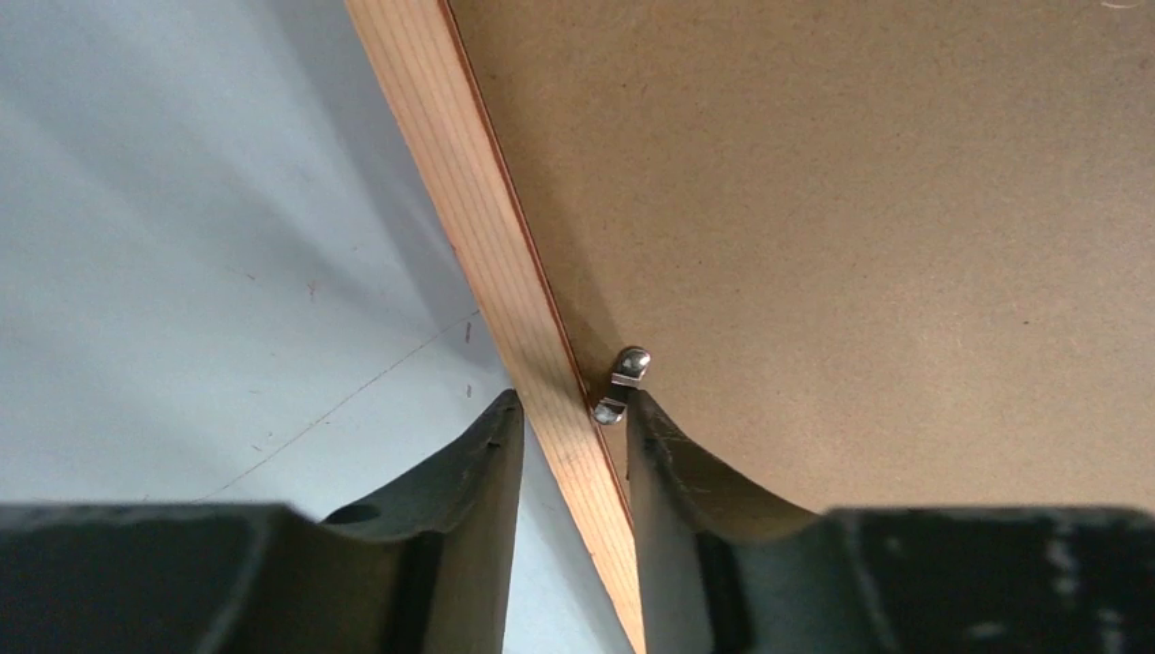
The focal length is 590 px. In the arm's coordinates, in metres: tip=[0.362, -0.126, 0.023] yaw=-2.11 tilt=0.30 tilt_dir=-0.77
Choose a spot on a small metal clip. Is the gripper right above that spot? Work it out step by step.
Small metal clip: pixel (631, 364)
Where the gripper would land: (575, 402)
Gap right in the picture ≈ 0.015 m
Gap up in the picture ≈ 0.010 m
Picture right, in the arm's axes = (cos(yaw), sin(yaw)) = (cos(-2.11), sin(-2.11)) = (-0.513, -0.858)
Picture up, in the arm's axes = (-sin(yaw), cos(yaw)) = (0.858, -0.513)
Move = gap right × picture right + gap up × picture up = 0.015 × (-0.513, -0.858) + 0.010 × (0.858, -0.513) = (0.001, -0.018) m
Goal = tip + move = (0.362, -0.126) + (0.001, -0.018) = (0.363, -0.144) m
Length of the move = √(0.001² + (-0.018)²) = 0.018 m
Lined up (within 0.02 m)? 0.018 < 0.02, so yes
